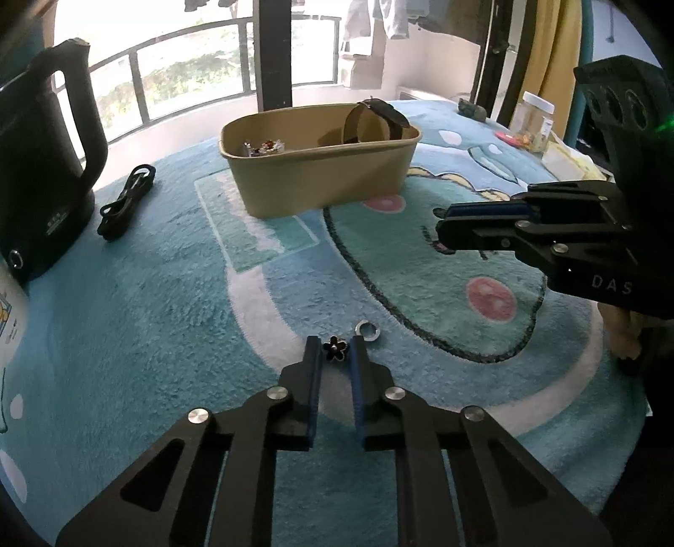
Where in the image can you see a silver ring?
(367, 329)

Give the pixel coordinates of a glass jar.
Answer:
(535, 122)

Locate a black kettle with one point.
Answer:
(38,168)

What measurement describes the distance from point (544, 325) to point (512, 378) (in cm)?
5.3

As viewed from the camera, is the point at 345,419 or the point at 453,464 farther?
the point at 345,419

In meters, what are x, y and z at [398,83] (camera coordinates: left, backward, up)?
(-0.565, -1.774, 1.686)

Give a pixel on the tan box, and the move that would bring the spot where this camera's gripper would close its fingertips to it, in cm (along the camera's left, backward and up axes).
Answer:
[320,168], offset (0.9, -3.6, 10.7)

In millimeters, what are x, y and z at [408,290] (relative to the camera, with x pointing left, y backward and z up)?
(-45, -150, -9)

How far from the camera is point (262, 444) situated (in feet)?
0.176

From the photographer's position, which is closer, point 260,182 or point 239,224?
point 260,182

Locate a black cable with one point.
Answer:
[127, 202]

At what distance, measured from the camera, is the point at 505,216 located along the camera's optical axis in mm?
112

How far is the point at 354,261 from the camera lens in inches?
6.44

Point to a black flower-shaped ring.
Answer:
(336,347)

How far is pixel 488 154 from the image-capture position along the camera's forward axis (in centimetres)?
29.2

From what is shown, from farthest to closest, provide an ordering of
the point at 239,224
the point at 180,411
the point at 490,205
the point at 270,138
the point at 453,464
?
the point at 270,138
the point at 239,224
the point at 490,205
the point at 180,411
the point at 453,464

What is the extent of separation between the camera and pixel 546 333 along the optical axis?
0.128m

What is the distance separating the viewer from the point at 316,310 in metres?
0.141

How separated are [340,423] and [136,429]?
10.6 centimetres

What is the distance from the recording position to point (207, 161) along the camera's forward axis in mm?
258

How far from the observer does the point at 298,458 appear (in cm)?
9.1

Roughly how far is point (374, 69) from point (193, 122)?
4.692 feet

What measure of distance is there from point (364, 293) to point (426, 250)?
5.9cm
